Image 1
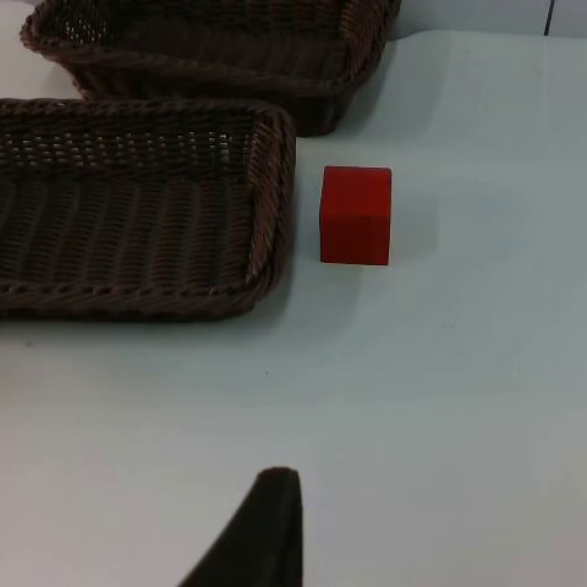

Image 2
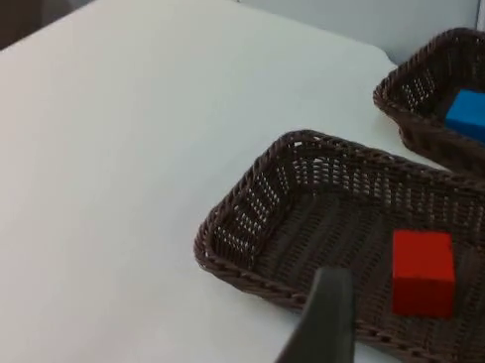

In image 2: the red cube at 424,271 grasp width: 0.049 meters.
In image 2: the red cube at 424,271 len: 0.070 meters.
